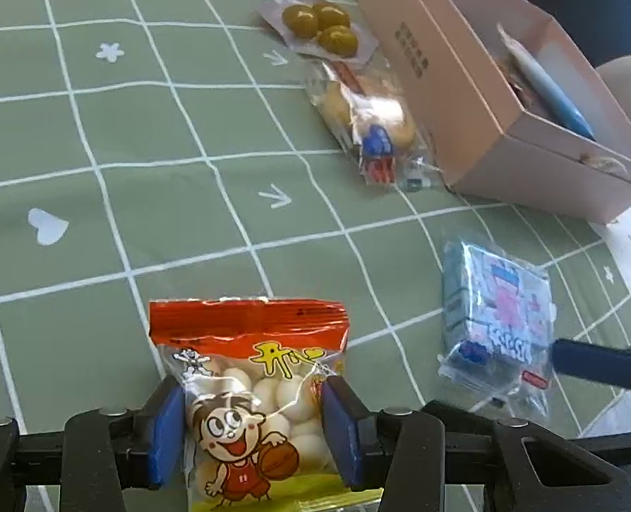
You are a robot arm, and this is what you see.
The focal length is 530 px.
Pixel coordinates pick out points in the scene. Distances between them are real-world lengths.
How distant is pixel (605,203) from pixel (375,372)? Tell me briefly.
269 millimeters

whether pixel (380,422) is farther from the viewer than pixel (620,401)
(yes/no)
No

If I'm looking through this camera, how far away is pixel (599,96)? Answer in a sentence.
I'd say 406 millimeters.

Pixel (605,203) farther than pixel (99,208) by? Answer in a sentence.
My estimate is 177 millimeters.

the depth at pixel (396,350)? Answer in a sentence.
I'd say 223 millimeters.

